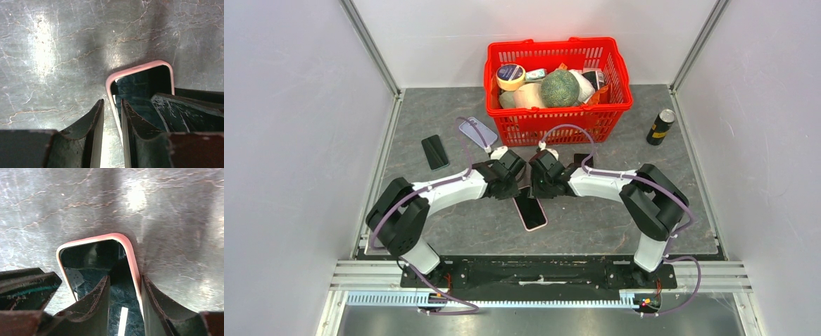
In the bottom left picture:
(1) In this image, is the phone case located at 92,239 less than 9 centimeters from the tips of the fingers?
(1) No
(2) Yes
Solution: 2
